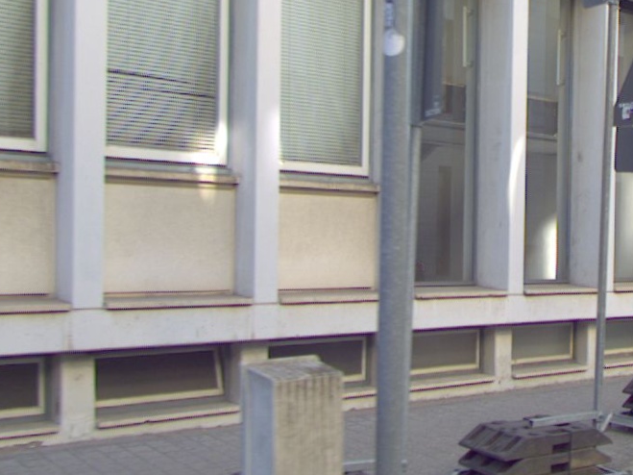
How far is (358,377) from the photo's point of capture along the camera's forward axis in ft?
26.0

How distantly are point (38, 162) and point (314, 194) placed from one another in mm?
2104

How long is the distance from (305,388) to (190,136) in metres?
2.07

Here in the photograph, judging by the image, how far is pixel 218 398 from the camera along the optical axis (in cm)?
720

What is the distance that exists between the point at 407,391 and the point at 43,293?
308 cm

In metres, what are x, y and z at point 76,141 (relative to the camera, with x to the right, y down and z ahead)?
(-1.49, -0.58, 6.38)

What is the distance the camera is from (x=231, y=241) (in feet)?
23.7

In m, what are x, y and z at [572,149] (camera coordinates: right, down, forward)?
(2.60, -0.87, 9.45)

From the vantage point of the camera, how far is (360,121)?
7.97 metres

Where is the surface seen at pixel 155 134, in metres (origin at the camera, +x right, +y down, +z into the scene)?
(-1.11, -0.70, 7.02)

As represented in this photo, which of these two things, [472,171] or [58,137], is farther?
[472,171]

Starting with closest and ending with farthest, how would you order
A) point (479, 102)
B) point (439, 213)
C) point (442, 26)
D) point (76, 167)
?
point (442, 26), point (76, 167), point (479, 102), point (439, 213)

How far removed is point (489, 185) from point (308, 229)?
2.04 m

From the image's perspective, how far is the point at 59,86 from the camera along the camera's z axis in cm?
654

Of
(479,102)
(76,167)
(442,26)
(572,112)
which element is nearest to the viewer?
(442,26)

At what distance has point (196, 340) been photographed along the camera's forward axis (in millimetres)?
7050

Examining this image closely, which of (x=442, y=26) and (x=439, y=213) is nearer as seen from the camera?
(x=442, y=26)

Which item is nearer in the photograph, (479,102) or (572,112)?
(479,102)

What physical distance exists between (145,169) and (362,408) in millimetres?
2473

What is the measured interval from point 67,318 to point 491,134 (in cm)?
418

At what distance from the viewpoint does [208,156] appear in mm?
7191

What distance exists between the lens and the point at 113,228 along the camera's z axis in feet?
22.2

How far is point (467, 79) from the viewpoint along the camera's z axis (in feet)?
29.3
